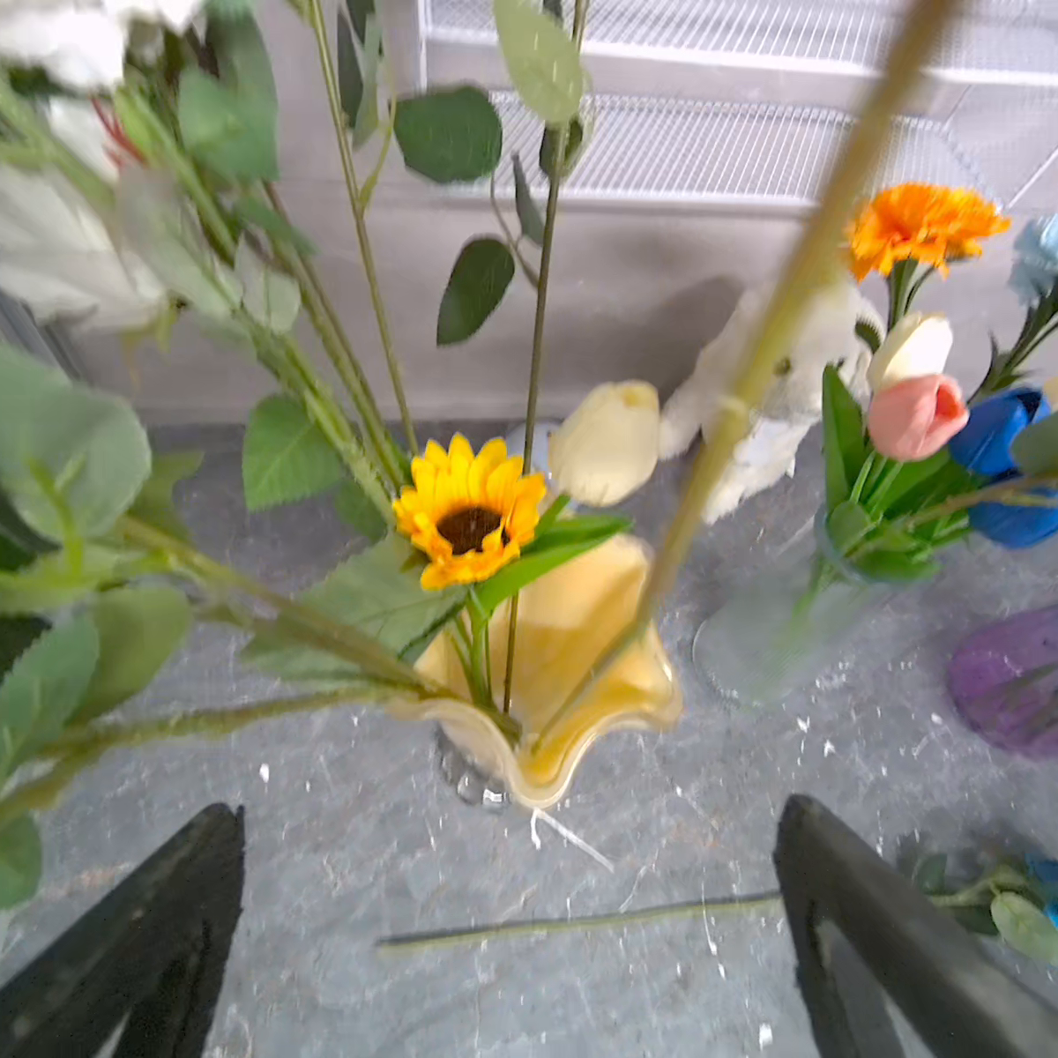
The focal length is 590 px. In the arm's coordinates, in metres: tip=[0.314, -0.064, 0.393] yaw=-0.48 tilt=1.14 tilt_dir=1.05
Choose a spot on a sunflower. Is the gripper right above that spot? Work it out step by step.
Sunflower: at (470, 521)
Going straight down, the gripper lands at: (457, 968)
Gap right in the picture ≈ -0.007 m (as if seen from straight overhead; perspective puts the point's pixel right of the landing spot)
Gap up in the picture ≈ 0.141 m
Picture right, in the arm's axes = (cos(yaw), sin(yaw)) = (cos(-0.48), sin(-0.48)) = (0.887, -0.462)
Picture up, in the arm's axes = (-sin(yaw), cos(yaw)) = (0.462, 0.887)
Move = gap right · picture right + gap up · picture up = -0.007 · (0.887, -0.462) + 0.141 · (0.462, 0.887) = (0.059, 0.128) m
Target = tip + move = (0.314, -0.064) + (0.059, 0.128) = (0.373, 0.064) m
Length of the move = √(0.059² + 0.128²) = 0.141 m
Lined up (within 0.02 m)? 0.141 ≥ 0.02, so no
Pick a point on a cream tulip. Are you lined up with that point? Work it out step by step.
Cream tulip: at (606, 443)
Going straight down, the gripper lands at: (457, 968)
Gap right in the picture ≈ 0.036 m
Gap up in the picture ≈ 0.119 m
Picture right, in the arm's axes = (cos(yaw), sin(yaw)) = (cos(-0.48), sin(-0.48)) = (0.887, -0.462)
Picture up, in the arm's axes = (-sin(yaw), cos(yaw)) = (0.462, 0.887)
Move = gap right · picture right + gap up · picture up = 0.036 · (0.887, -0.462) + 0.119 · (0.462, 0.887) = (0.087, 0.089) m
Target = tip + move = (0.314, -0.064) + (0.087, 0.089) = (0.401, 0.025) m
Length of the move = √(0.087² + 0.089²) = 0.124 m
Lined up (within 0.02 m)? 0.124 ≥ 0.02, so no
